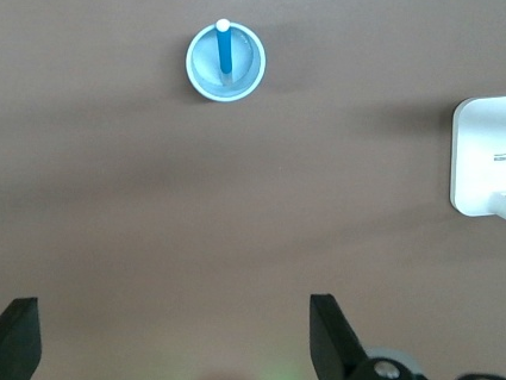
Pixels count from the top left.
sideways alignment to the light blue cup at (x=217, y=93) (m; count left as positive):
-0.029
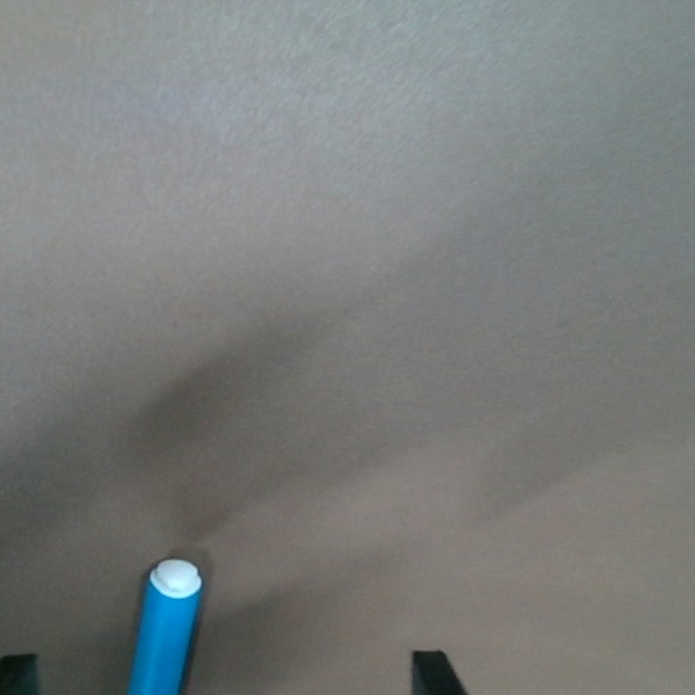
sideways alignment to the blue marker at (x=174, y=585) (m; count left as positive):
+0.017
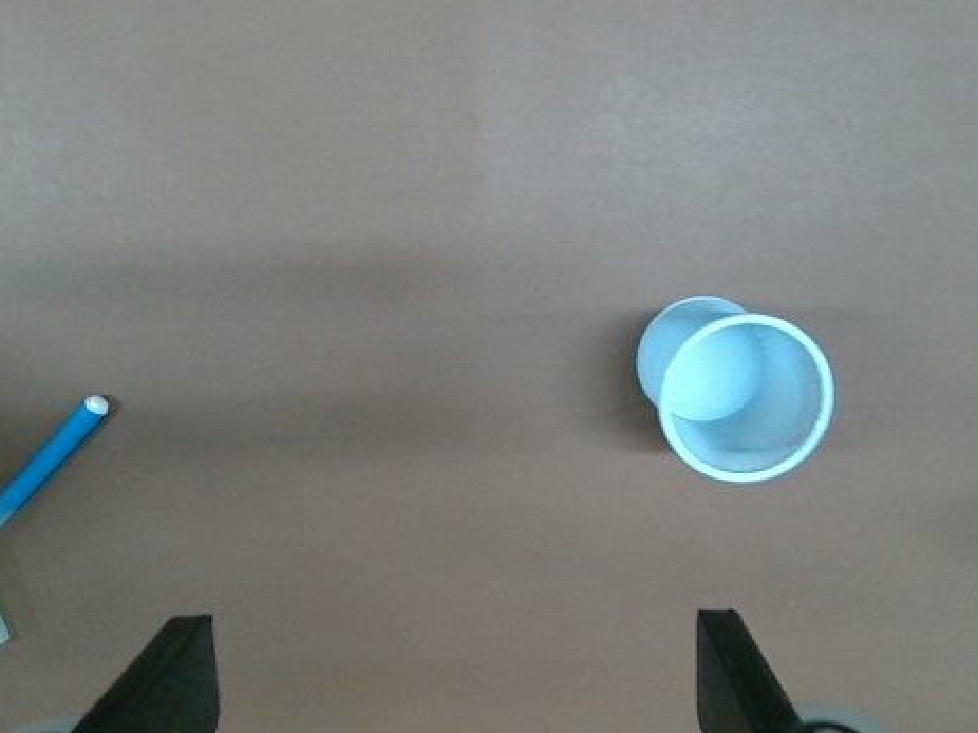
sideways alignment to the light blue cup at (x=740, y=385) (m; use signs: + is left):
-0.158
